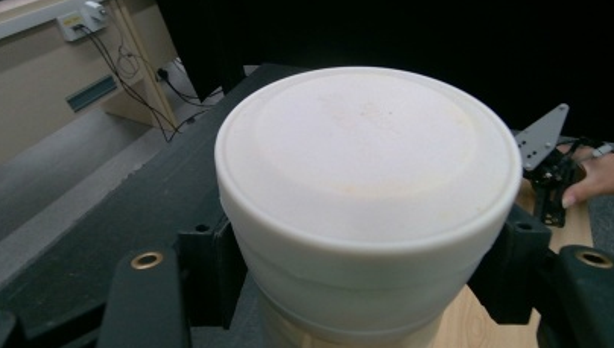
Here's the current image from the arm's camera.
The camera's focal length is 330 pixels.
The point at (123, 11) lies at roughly 133.0 cm from the camera.
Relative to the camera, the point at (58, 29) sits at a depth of 119.0 cm.
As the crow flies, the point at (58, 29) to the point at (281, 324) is 152.3 cm.
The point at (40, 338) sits 6.1 cm from the camera.
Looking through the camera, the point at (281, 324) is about 7.9 cm away.
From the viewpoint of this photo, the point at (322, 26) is 90.4 cm away.
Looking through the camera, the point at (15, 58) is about 112.5 cm away.
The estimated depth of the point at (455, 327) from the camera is 37.3 cm.
